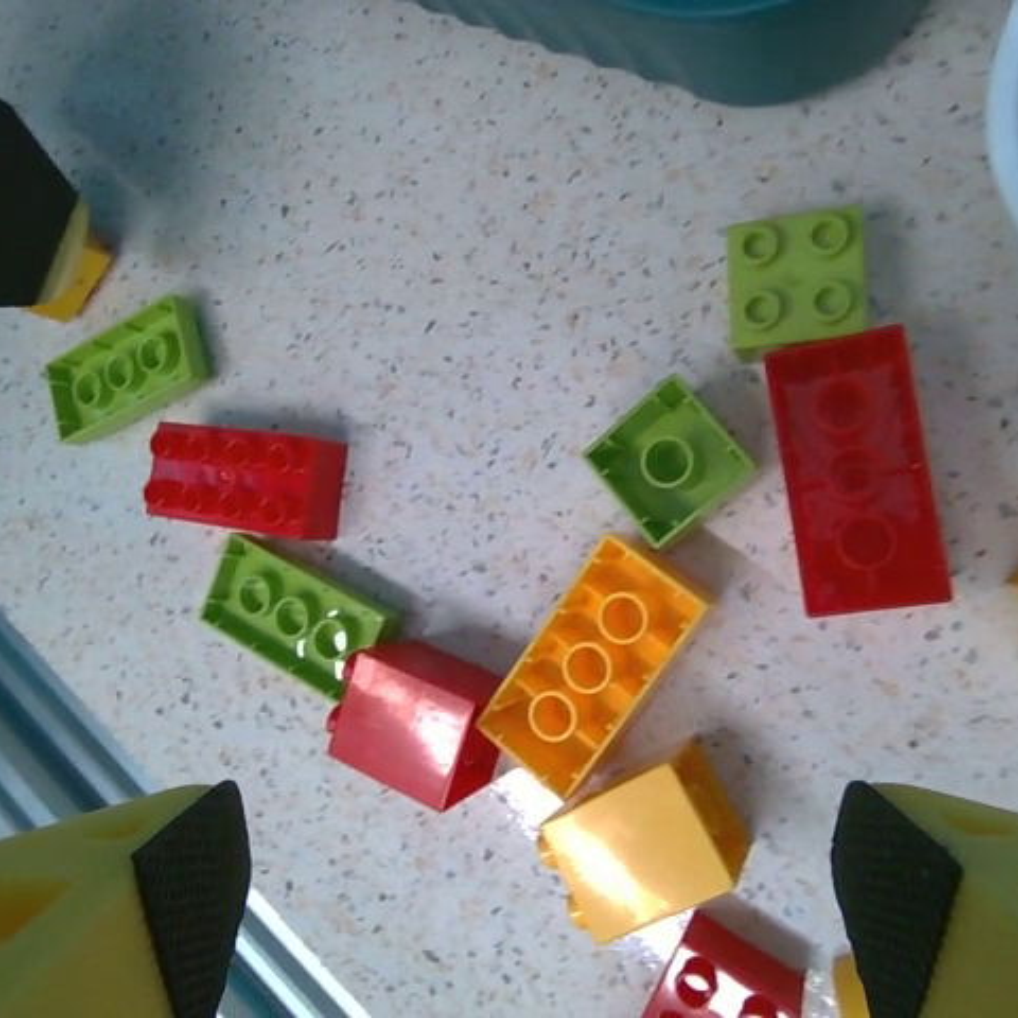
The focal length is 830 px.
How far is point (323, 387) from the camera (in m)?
0.27
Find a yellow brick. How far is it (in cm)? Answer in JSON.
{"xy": [582, 679], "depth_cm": 21.4}
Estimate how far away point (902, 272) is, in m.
0.21
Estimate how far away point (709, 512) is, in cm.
22.4
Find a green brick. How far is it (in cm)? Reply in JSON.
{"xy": [673, 465], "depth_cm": 21.0}
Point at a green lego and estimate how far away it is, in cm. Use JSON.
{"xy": [794, 266], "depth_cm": 20.1}
